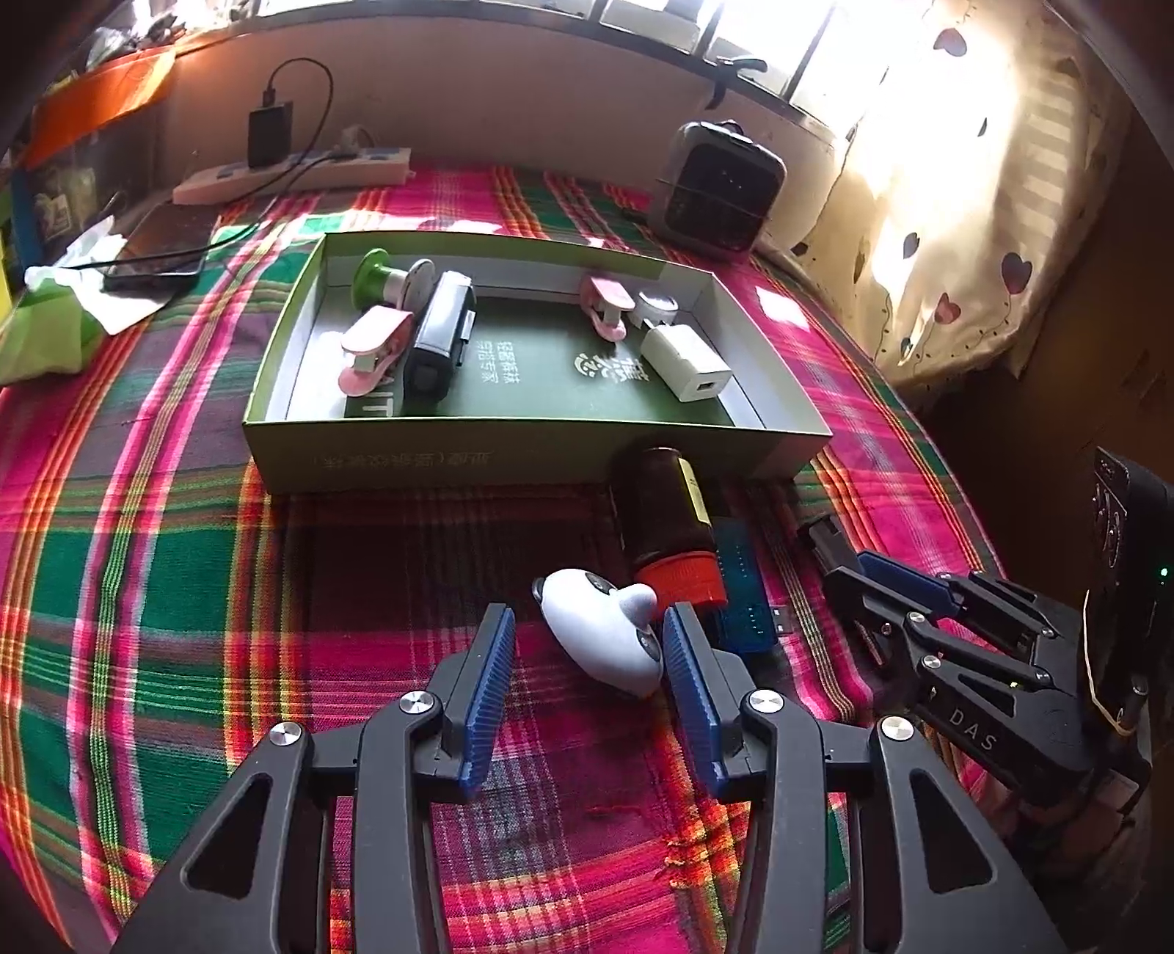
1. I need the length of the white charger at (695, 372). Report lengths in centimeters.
~4.9 centimeters
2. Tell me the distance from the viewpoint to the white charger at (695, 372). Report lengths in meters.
~0.213 meters
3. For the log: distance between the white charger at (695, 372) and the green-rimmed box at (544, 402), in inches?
~3.0 inches
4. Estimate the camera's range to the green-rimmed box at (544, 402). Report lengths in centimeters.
~19.7 centimeters
